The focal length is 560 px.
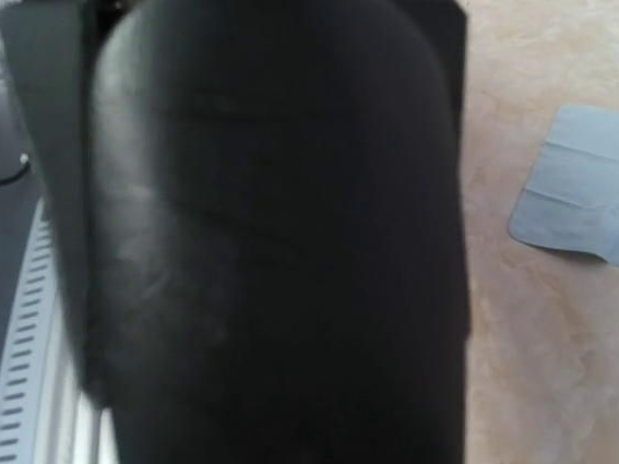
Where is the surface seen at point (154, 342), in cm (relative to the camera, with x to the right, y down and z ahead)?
(-2.2, 1.6, 7.7)

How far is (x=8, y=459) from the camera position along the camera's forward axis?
0.31 m

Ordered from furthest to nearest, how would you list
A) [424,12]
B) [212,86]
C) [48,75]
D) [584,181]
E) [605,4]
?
1. [605,4]
2. [584,181]
3. [424,12]
4. [48,75]
5. [212,86]

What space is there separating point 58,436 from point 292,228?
1.015 ft

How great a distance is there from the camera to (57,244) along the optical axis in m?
0.09

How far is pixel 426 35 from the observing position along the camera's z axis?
0.12 meters

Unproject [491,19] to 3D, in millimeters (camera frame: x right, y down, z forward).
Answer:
(168, -196, 481)

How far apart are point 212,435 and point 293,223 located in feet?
0.10

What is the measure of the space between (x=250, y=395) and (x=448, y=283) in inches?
1.46

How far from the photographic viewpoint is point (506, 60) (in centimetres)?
43.9

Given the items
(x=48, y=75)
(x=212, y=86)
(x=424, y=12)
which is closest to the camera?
(x=212, y=86)

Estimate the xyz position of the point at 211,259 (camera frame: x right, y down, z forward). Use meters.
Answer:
(-0.013, 0.004, 0.076)

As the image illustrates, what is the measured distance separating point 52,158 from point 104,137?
1.9 cm

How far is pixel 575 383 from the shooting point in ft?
0.88

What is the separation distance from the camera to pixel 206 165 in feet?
0.25

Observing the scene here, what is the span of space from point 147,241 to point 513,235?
295 millimetres

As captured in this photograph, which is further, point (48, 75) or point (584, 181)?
point (584, 181)

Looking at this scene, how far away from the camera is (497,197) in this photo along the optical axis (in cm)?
35.3

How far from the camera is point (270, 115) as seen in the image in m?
0.08

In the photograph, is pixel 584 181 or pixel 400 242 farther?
pixel 584 181

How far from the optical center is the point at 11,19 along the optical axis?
98 millimetres

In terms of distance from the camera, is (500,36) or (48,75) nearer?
(48,75)

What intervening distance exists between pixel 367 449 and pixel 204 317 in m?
0.03
